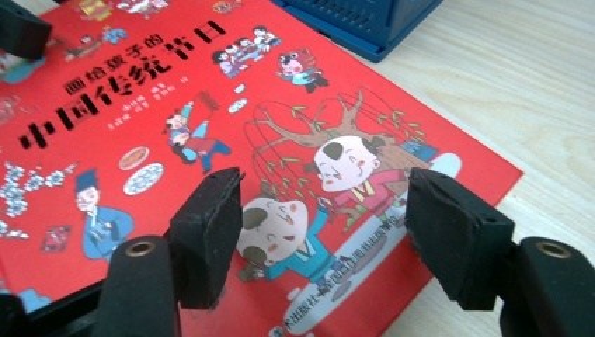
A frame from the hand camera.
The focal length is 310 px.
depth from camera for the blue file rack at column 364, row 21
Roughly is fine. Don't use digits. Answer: One hundred ninety-two millimetres.
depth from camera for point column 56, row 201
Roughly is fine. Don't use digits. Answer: One hundred twenty-one millimetres.
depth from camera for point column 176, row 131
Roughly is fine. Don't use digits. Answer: One hundred thirty-three millimetres.
